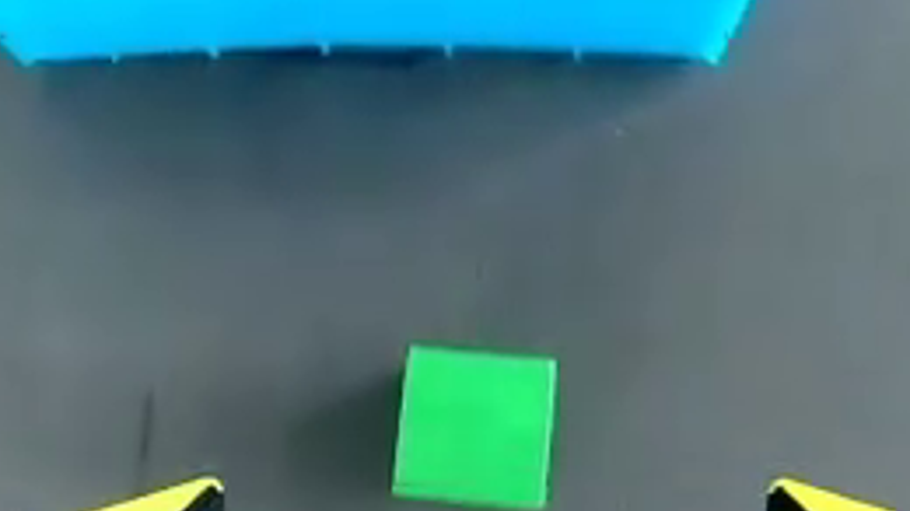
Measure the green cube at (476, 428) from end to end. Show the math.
True span ≈ 3.0 cm
Edges: (401, 422), (551, 435)
Apparent span = sqrt((551 - 401)^2 + (435 - 422)^2) = 151 px
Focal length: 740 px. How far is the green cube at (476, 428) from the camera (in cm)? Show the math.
Depth = focal length * true span / apparent span = 740 * 3.0 / 151 = 14.7 cm
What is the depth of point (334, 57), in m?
0.198
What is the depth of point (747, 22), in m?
0.200
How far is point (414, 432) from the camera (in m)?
0.141
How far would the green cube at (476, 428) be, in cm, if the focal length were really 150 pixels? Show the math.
Depth = focal length * true span / apparent span = 150 * 3.0 / 151 = 3.0 cm
